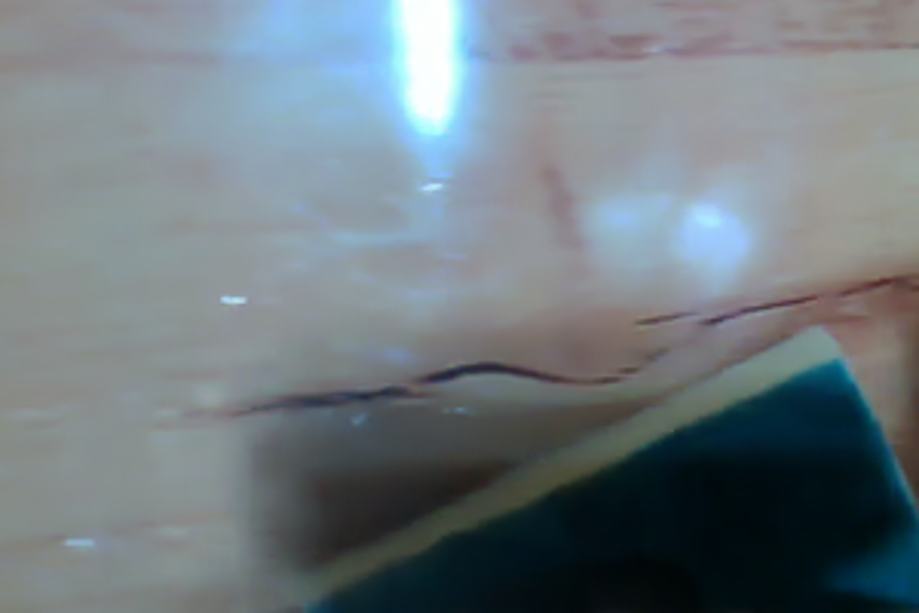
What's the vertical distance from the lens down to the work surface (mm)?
237
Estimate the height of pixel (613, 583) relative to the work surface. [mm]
36
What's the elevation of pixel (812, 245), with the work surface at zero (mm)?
0
